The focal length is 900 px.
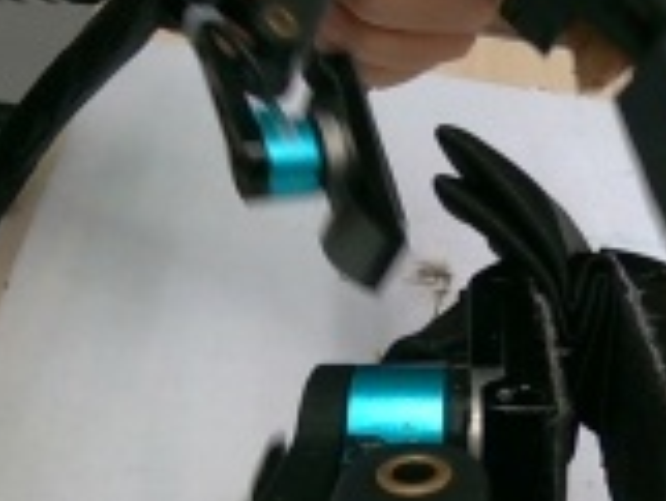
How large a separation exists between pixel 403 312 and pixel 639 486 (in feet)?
0.97

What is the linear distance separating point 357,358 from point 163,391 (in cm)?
7.4

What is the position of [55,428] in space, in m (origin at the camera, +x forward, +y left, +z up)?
(0.321, 0.092, -0.061)

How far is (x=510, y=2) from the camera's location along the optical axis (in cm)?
21.4

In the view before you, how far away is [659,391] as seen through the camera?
7.8 centimetres

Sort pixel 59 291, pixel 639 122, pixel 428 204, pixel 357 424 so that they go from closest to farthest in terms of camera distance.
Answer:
pixel 357 424
pixel 639 122
pixel 59 291
pixel 428 204

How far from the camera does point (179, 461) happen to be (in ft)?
1.03

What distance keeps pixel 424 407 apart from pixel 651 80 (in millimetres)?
135

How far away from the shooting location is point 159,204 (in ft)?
1.37

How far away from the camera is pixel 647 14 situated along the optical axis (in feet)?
0.63

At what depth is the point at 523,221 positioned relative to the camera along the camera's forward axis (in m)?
0.12

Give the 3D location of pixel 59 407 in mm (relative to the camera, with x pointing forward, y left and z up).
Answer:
(328, 93, -55)

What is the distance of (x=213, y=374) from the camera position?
346 mm

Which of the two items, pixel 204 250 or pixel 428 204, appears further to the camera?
pixel 428 204

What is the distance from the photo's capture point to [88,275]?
0.38 metres

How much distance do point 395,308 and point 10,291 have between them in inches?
5.87

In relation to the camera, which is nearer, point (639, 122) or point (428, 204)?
point (639, 122)

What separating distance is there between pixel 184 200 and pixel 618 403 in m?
0.34

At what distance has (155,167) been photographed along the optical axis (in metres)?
0.43

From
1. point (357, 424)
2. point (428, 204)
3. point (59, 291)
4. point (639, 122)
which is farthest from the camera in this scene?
point (428, 204)

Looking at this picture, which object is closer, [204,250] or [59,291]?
[59,291]

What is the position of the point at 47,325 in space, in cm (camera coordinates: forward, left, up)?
(35.6, 10.4, -2.8)

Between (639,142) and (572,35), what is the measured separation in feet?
0.10
